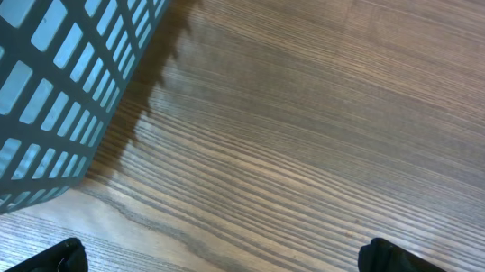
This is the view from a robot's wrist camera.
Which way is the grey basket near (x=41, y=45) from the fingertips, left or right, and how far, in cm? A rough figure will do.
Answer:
10cm left, roughly.
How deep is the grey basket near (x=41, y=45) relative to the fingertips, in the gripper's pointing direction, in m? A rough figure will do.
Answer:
Still 0.09m.
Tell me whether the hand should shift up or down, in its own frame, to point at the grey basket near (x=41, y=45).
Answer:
It's up.
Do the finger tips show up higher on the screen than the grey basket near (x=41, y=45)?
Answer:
No.
